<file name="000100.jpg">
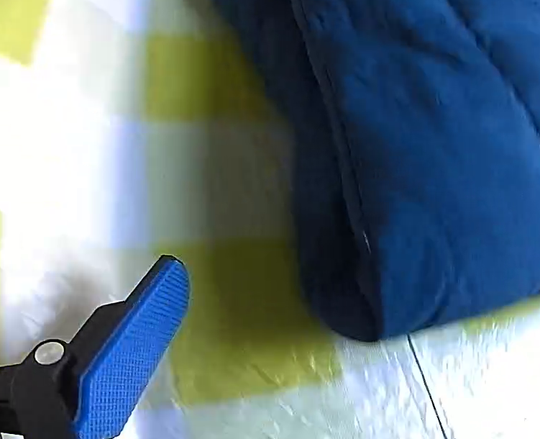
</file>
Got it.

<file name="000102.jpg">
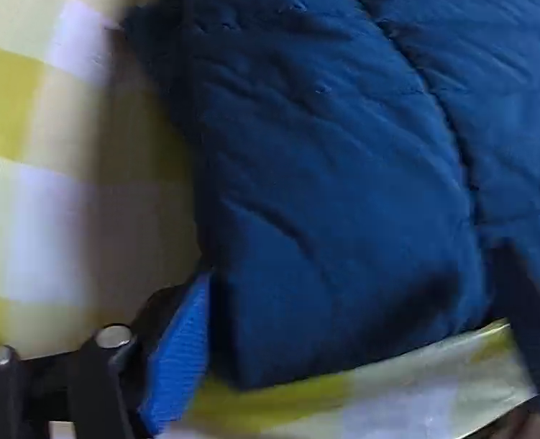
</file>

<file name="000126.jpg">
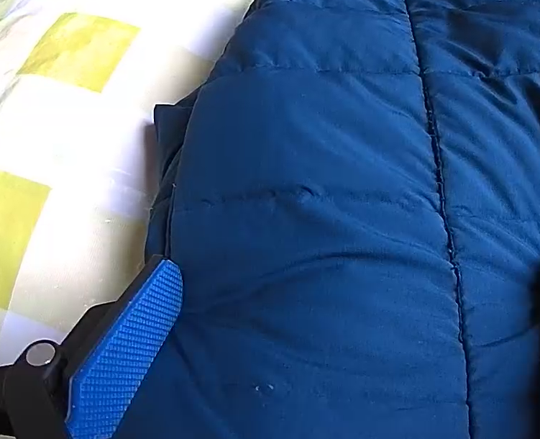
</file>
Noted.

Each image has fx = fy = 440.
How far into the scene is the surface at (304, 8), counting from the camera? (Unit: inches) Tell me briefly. The camera is 6.3 inches from the surface at (304, 8).
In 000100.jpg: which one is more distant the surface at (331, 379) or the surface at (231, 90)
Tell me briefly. The surface at (231, 90) is further.
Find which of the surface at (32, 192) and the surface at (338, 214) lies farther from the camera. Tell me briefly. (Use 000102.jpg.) The surface at (32, 192) is more distant.
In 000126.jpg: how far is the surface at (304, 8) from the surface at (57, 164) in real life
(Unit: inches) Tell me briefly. About 4.7 inches apart.
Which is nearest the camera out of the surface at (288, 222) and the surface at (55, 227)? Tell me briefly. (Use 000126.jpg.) The surface at (288, 222) sits closer.
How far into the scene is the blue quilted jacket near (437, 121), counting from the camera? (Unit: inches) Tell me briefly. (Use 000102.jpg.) 5.1 inches from the camera.
